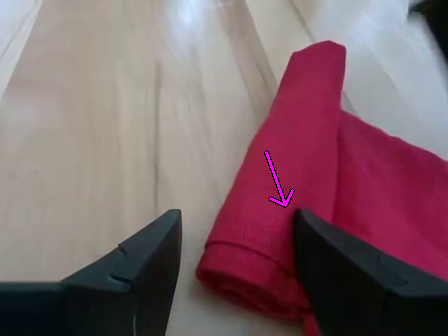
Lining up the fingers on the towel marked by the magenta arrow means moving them 1.5 cm right and 0.7 cm up.
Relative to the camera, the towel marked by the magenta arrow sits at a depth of 10.5 cm.
